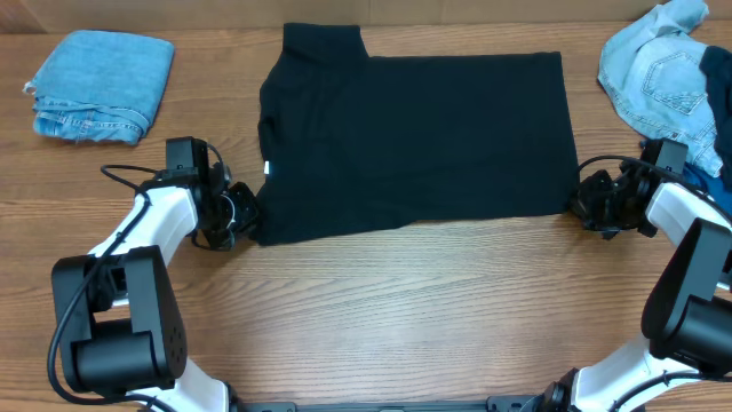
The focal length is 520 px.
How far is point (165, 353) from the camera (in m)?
0.456
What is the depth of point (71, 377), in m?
0.453
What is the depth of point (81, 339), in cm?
45.4
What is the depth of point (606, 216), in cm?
81.8
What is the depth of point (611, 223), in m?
0.825
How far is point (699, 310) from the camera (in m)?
0.476
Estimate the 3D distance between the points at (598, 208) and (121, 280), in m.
0.692
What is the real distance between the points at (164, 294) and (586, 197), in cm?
66.2
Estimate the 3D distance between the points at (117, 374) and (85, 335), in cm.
4.4
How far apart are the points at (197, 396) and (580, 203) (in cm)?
63.2
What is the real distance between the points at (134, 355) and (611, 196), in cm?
70.0
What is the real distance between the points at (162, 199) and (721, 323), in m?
0.584
